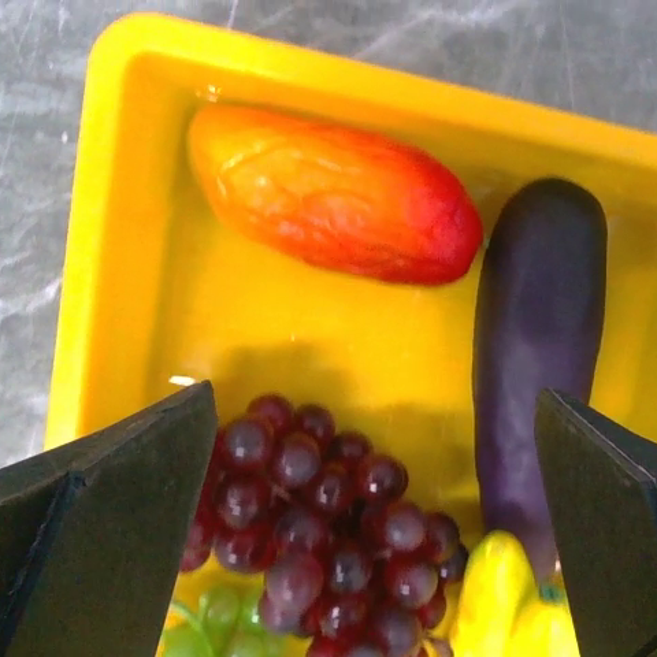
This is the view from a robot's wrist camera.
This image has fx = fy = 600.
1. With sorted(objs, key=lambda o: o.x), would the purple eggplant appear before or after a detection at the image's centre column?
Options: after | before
after
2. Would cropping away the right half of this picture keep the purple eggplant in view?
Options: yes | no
no
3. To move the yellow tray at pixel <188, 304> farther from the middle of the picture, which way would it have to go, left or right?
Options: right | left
left
